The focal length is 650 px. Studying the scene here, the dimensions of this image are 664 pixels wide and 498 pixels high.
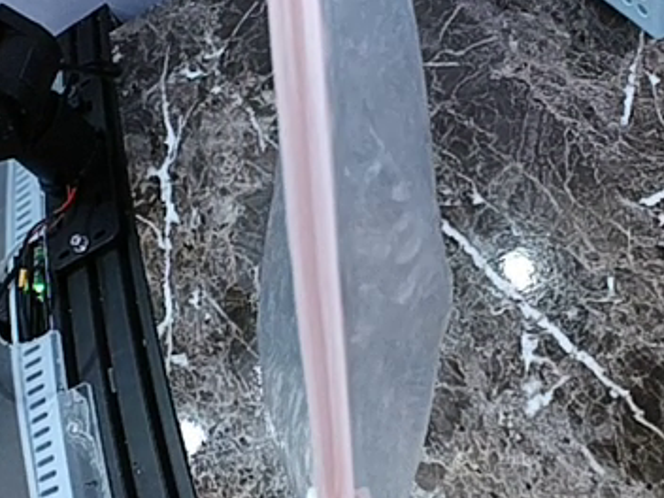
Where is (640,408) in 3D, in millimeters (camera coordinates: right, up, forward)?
(150, -80, 287)

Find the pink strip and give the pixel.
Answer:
(300,129)

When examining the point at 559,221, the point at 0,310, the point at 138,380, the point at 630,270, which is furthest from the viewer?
the point at 0,310

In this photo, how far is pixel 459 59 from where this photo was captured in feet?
1.380

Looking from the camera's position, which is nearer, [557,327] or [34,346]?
[557,327]

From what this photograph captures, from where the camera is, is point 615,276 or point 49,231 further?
point 49,231

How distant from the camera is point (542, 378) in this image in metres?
0.312

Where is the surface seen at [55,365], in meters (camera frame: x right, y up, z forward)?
(-0.194, -0.084, 0.424)

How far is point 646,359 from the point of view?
0.296 m

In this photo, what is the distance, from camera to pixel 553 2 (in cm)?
41.3

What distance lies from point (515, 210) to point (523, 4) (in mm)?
167

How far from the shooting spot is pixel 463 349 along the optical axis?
334mm

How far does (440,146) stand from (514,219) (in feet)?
0.234

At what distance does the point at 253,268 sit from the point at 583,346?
20.3 centimetres

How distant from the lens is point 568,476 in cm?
28.6

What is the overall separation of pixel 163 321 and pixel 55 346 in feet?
0.307

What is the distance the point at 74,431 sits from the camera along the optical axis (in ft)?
1.279

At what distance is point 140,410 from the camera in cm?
38.5
